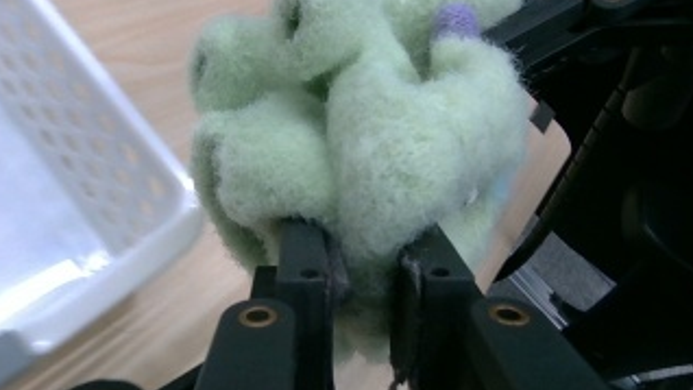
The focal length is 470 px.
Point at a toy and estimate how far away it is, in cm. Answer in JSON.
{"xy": [358, 94], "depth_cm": 8.5}
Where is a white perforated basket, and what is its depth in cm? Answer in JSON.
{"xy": [25, 203], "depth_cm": 21.0}
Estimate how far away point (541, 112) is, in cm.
47.7
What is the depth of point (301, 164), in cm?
8.9
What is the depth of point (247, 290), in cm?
24.0
